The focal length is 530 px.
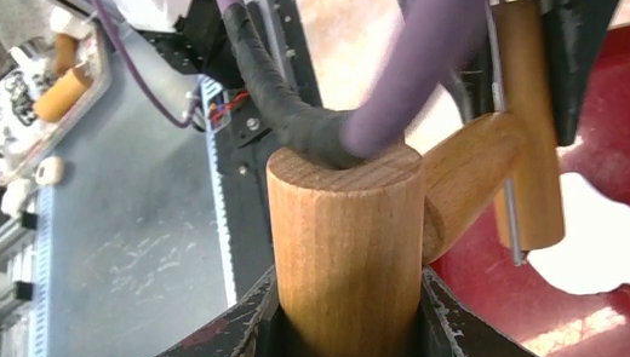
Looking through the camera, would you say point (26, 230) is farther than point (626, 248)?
Yes

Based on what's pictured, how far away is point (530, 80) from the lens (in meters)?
0.199

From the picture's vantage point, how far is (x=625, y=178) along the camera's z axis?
34.0cm

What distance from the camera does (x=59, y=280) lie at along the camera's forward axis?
761 mm

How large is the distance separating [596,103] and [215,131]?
430 mm

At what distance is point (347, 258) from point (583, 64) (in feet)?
0.465

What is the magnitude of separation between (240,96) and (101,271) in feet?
0.977

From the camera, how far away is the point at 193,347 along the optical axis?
88 millimetres

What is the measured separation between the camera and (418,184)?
0.330 feet

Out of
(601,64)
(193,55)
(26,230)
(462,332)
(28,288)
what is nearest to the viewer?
(462,332)

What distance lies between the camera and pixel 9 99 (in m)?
0.924

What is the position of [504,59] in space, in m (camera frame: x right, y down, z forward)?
(0.074, -0.046, 0.199)

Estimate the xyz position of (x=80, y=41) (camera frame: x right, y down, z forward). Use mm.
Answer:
(-389, -228, 928)

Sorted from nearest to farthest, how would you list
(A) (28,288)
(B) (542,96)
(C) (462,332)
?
1. (C) (462,332)
2. (B) (542,96)
3. (A) (28,288)

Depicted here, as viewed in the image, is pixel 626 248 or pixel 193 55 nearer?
pixel 626 248

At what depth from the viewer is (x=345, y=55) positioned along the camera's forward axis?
1.840 ft

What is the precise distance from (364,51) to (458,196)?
1.385 feet

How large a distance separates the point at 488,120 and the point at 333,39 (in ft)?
1.355

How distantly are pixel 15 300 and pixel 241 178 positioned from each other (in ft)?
1.407

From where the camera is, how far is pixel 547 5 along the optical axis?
19.7 cm

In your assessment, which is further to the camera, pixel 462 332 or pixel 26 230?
pixel 26 230

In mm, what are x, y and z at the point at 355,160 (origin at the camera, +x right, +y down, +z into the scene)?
(8, -3, 97)

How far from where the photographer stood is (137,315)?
0.628m
